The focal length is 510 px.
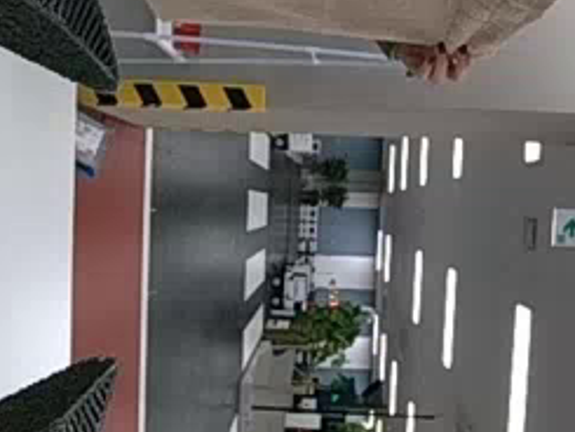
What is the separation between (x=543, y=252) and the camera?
365.2 centimetres

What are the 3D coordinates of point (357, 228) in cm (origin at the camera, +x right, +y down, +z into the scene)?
(164.5, 30.1, 1168.5)

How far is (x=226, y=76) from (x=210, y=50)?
118mm

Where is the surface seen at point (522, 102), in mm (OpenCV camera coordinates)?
(950, -461, 1994)

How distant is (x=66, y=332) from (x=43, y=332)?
0.151ft

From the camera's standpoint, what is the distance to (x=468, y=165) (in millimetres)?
5949

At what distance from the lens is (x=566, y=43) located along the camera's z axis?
6.478ft

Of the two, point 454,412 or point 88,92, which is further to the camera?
point 454,412

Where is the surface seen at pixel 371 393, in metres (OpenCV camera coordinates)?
(1.133, 2.361, 6.664)

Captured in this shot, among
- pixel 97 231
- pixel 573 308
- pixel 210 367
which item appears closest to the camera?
pixel 97 231

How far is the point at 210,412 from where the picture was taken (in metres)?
4.95

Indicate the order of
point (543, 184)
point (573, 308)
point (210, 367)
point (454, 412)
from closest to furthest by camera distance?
point (573, 308) → point (543, 184) → point (210, 367) → point (454, 412)

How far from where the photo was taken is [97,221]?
8.308 ft

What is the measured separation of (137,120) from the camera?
2679mm

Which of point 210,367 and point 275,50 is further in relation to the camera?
point 210,367

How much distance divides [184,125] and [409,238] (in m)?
7.67

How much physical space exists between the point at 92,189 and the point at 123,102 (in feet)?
1.64

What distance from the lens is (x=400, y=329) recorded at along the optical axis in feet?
33.42

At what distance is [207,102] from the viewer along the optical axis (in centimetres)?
215.1

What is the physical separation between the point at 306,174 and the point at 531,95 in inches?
406.21

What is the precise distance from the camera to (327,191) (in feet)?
38.67

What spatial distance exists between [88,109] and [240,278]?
4161mm

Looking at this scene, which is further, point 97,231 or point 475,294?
point 475,294
